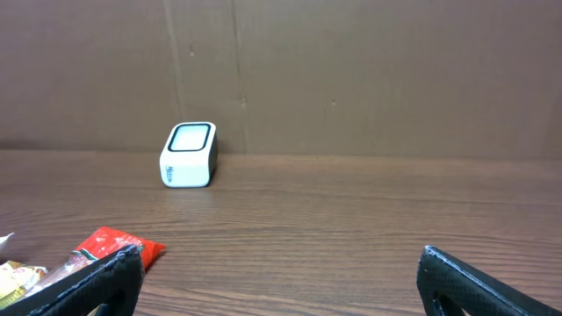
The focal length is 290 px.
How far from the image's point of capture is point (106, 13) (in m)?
0.600

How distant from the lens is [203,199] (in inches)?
19.47

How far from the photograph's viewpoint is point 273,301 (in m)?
0.303

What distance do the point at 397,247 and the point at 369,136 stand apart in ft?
0.977

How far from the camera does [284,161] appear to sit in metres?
0.626

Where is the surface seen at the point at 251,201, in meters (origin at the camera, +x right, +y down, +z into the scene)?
(-0.046, 0.076, 0.486)

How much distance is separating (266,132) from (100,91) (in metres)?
0.410

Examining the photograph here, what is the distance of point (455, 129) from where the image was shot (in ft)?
1.912

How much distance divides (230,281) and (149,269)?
0.347 feet

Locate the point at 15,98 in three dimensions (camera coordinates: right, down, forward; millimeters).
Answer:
(-671, -148, 720)

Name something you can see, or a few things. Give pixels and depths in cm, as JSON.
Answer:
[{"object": "scanner", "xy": [188, 155], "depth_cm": 52.2}]

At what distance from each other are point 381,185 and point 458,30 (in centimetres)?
31.7

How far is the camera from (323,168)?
23.12 inches

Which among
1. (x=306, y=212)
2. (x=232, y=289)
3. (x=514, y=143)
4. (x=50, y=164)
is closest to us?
(x=232, y=289)

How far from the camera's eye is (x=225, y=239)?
400 mm

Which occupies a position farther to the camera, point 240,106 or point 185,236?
point 240,106

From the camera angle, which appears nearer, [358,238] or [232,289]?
[232,289]

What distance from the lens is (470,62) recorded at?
53.2cm
